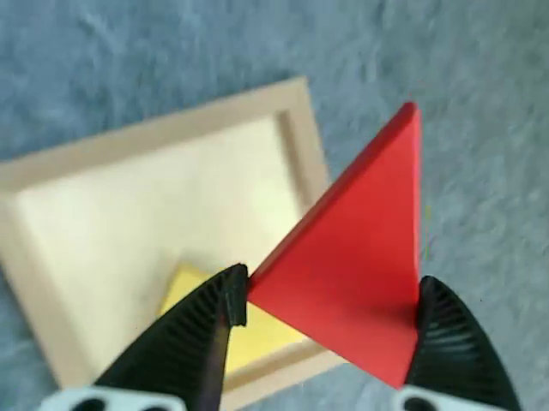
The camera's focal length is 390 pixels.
**Question:** What's the depth of the red triangle @ 352,266 in this frame? (Unit: centimeters)
**Answer:** 10 cm

**Question:** depth of the spot at 325,143
(Unit: centimeters)
**Answer:** 16 cm

**Question:** I'm checking: the spot at 404,24 further than 35 cm from the camera?
**Answer:** no

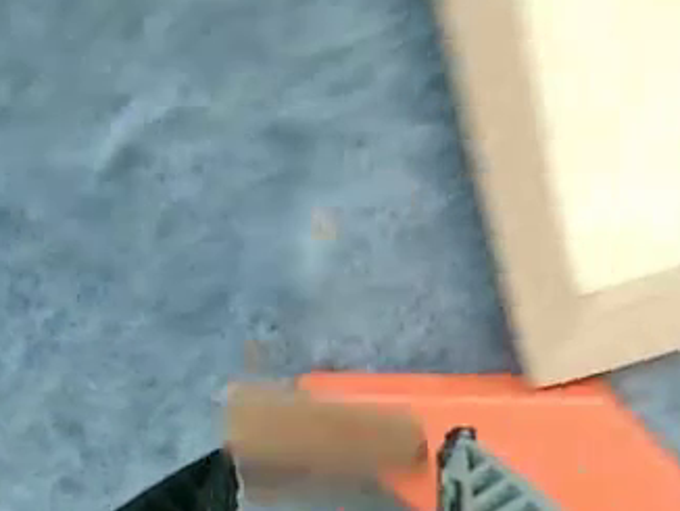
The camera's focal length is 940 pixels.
**Question:** What's the depth of the wooden tray @ 487,153 in this frame? (Unit: centimeters)
**Answer:** 13 cm

**Question:** depth of the orange parallelogram @ 591,453
(Unit: centimeters)
**Answer:** 15 cm

**Question:** I'm checking: the spot at 372,251 further than 40 cm from the camera?
**Answer:** no

